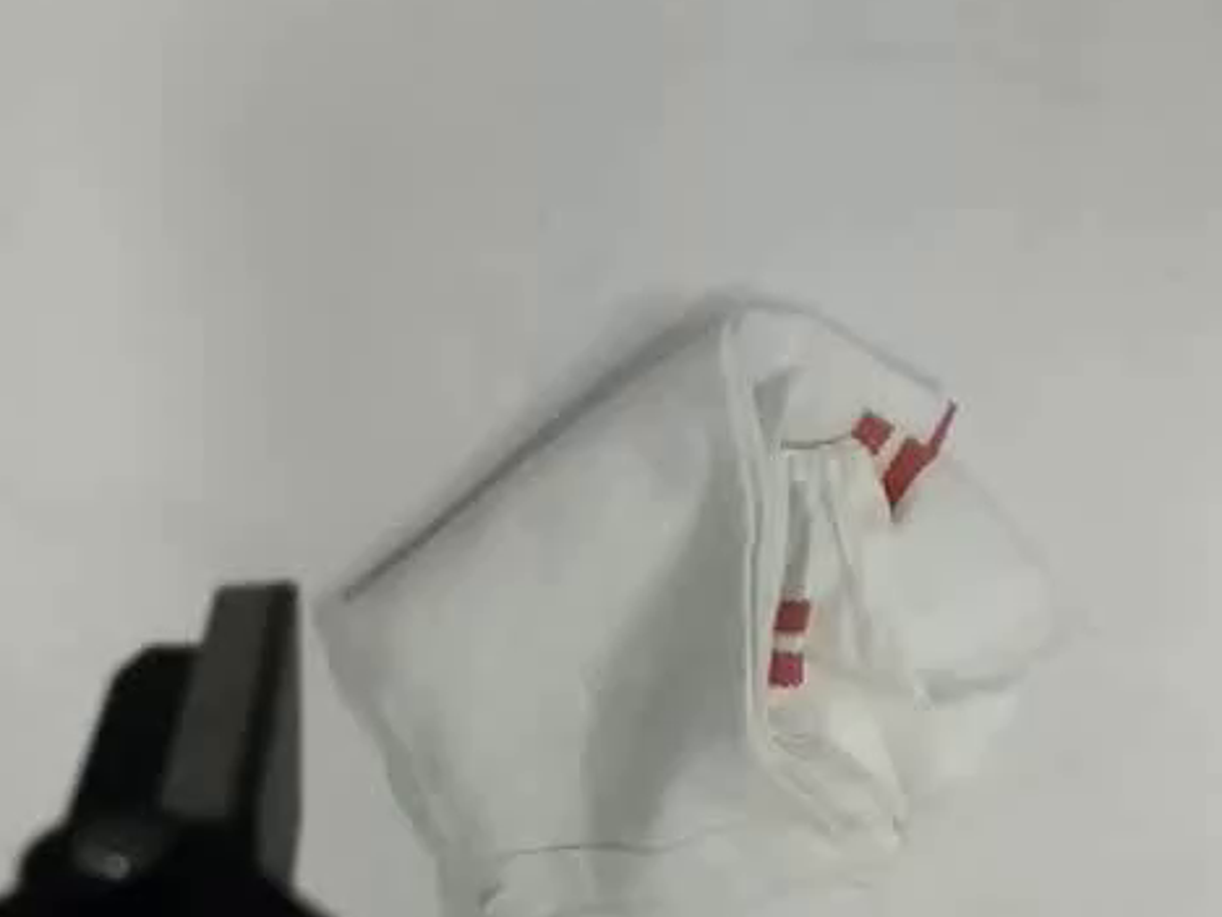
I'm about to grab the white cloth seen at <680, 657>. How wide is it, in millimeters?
Best guess: 207 mm.
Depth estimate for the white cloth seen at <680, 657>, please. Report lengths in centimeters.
I'd estimate 60.2 cm.
